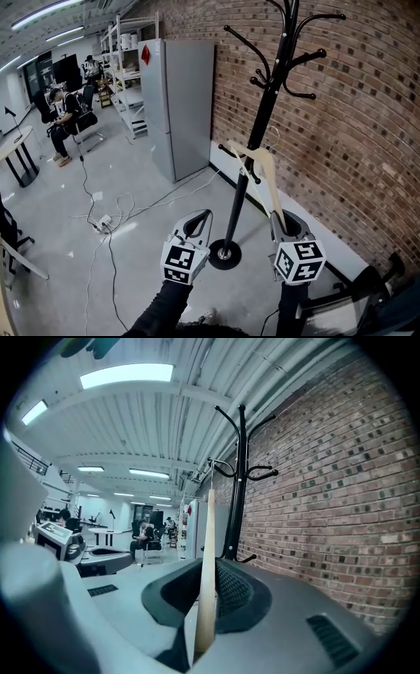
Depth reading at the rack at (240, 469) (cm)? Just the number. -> 34.8
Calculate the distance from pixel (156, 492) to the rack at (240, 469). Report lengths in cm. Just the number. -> 482.6
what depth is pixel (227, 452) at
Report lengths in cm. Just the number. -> 175.5
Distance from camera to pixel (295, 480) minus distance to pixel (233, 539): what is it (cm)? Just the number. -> 33.1
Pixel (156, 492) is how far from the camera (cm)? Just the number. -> 431.8
